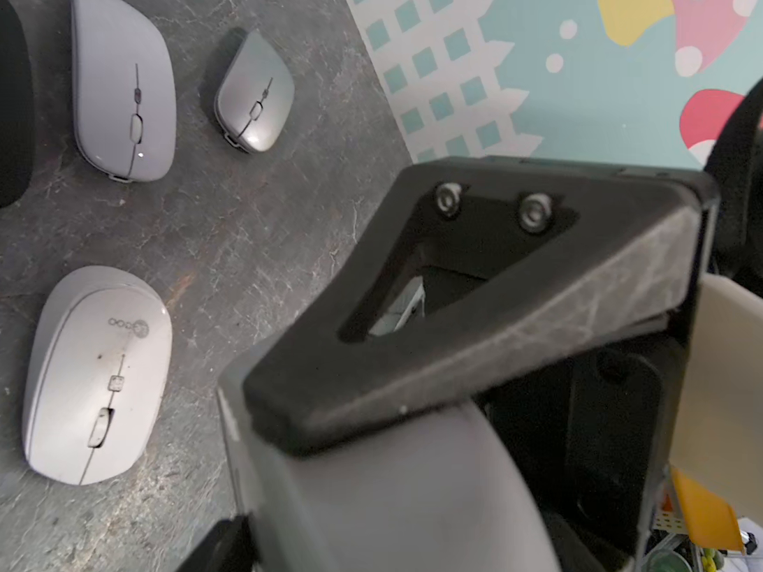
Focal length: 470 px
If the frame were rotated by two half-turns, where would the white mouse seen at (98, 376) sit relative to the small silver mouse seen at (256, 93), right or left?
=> left
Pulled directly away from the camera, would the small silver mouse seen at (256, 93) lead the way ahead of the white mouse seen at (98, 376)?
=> yes
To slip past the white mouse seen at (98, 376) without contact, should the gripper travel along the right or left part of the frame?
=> right
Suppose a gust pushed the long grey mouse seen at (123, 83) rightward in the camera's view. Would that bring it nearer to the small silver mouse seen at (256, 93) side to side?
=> yes
